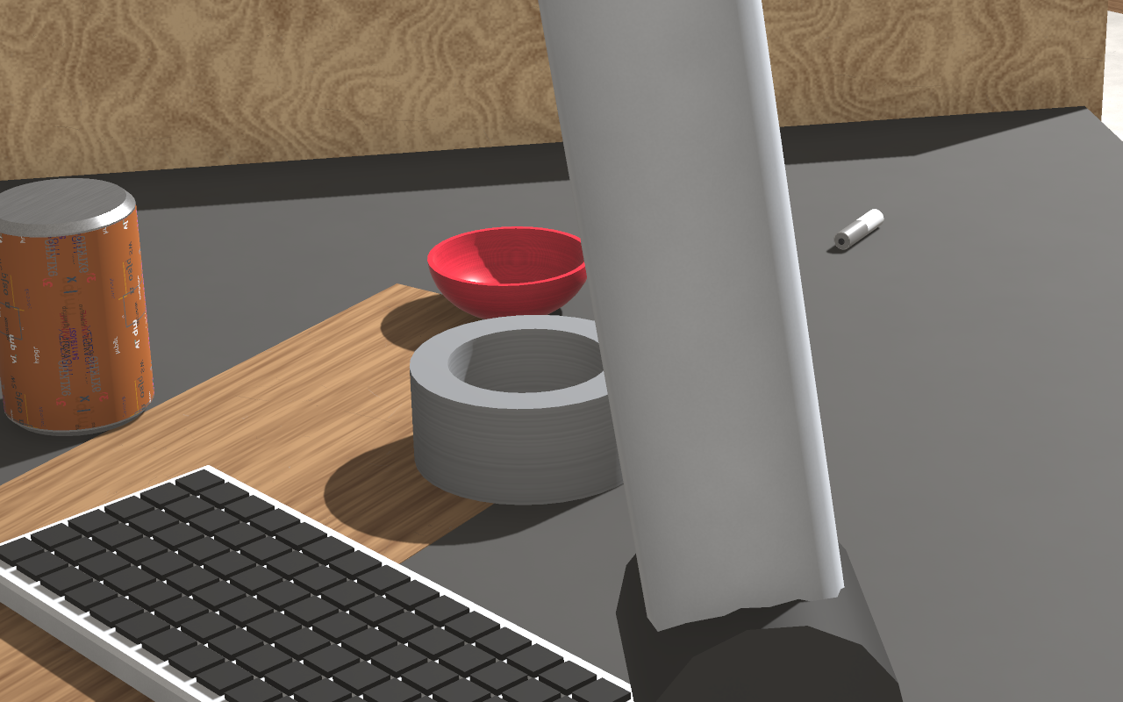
**Question:** Is the camera more than 2.4 metres away from the can located at x=72, y=308? Reply YES or NO.
**Answer:** NO

**Question:** Based on this photo, what's the distance between pixel x=783, y=698 and the battery located at x=858, y=229? Measure in m.
**Answer:** Close to 0.77 metres.

**Question:** Farther one, the keyboard located at x=268, y=608 or pixel x=827, y=155?
**Answer:** Pixel x=827, y=155 is further.

**Question:** Is the separation between pixel x=275, y=615 and the camera under 0.6 metres? Reply YES or NO.
**Answer:** NO

**Question:** What distance is the battery located at x=858, y=229 from the camera at? Measure in m.
**Answer:** Approximately 1.47 metres.

